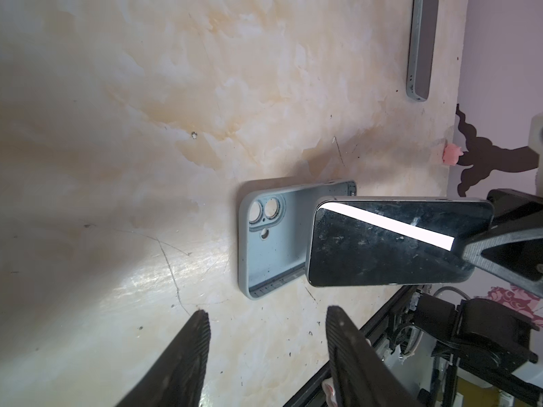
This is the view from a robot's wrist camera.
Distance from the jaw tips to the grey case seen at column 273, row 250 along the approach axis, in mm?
82
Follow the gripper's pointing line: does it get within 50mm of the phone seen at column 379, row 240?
no
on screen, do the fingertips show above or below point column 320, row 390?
above
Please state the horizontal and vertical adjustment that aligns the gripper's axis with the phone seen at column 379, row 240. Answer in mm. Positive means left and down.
[-88, 20]
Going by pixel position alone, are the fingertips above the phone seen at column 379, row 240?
no
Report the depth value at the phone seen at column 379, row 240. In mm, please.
174
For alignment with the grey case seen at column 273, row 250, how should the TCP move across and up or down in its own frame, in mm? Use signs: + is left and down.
[-7, 32]
